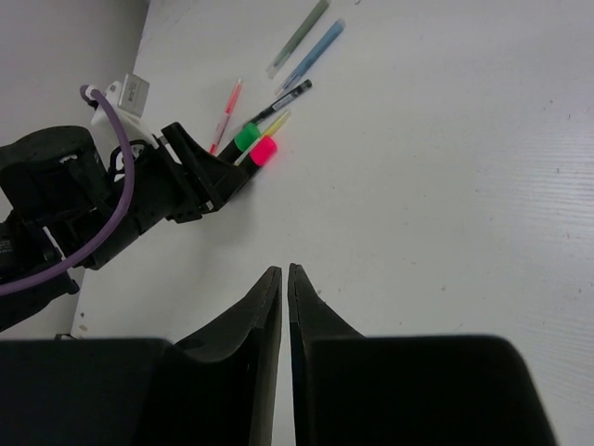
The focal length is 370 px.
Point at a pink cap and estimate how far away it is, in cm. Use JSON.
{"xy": [264, 149], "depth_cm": 45.3}
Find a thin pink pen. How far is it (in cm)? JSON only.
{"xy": [236, 92], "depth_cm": 52.6}
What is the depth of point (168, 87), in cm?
64.1
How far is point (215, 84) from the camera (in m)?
0.563
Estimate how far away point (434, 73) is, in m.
0.360
